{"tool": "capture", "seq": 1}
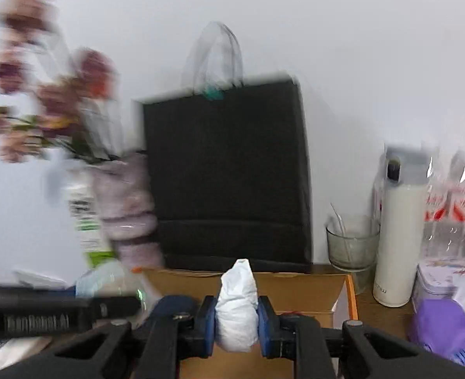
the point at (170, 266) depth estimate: 49.7 cm.
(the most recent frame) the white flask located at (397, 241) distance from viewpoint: 33.1 cm.
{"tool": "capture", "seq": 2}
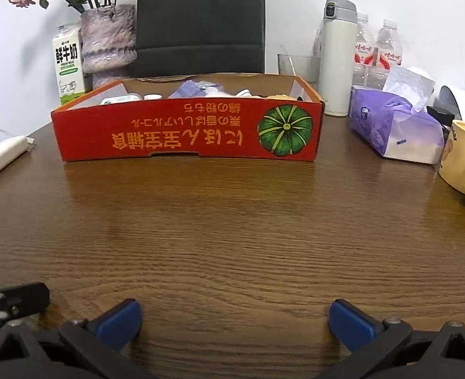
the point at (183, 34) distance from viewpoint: 49.9 cm.
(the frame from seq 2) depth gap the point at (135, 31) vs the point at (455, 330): 47.9 cm.
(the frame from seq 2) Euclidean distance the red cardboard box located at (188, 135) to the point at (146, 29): 34.6 cm.
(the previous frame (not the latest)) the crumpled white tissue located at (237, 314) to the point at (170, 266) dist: 41.3 cm.
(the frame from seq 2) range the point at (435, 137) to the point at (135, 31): 59.4 cm.
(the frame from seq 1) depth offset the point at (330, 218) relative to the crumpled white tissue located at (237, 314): 37.6 cm.
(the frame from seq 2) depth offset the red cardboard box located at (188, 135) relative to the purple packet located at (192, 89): -12.9 cm.
